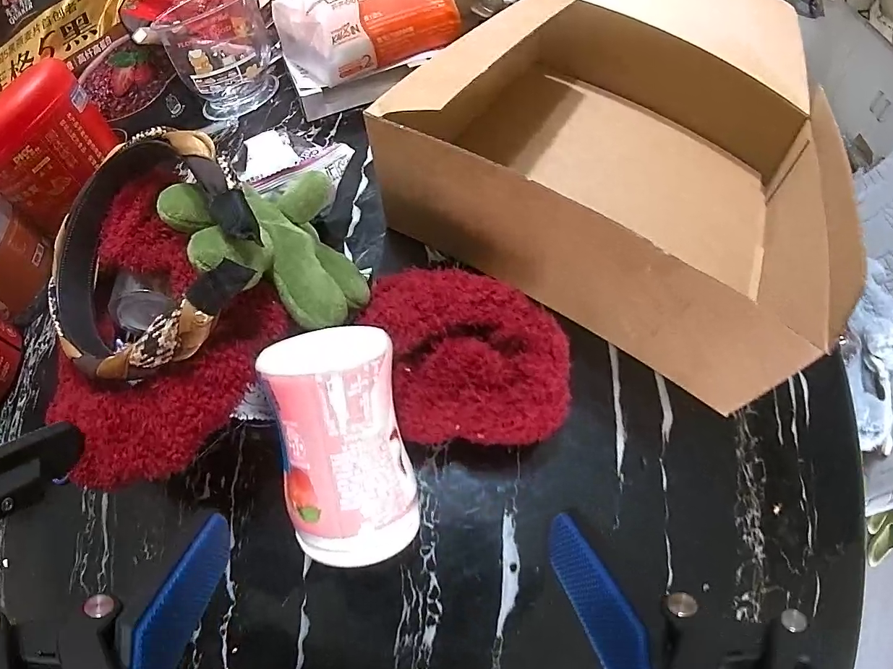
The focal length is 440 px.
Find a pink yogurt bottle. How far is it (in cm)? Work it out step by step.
Location: (343, 446)
Opposite edges: (284, 460), (401, 434)
Size in the image = sqrt((401 - 284)**2 + (460 - 434)**2) = 120 px
Actual size ~ 4.4 cm
Distance from the camera = focal length * actual size / size in the image = 440 * 4.4 / 120 = 16.1 cm
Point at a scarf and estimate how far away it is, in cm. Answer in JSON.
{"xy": [473, 366], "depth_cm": 18.5}
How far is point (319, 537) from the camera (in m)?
0.158
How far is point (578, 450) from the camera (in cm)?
20.0
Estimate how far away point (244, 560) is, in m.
0.204
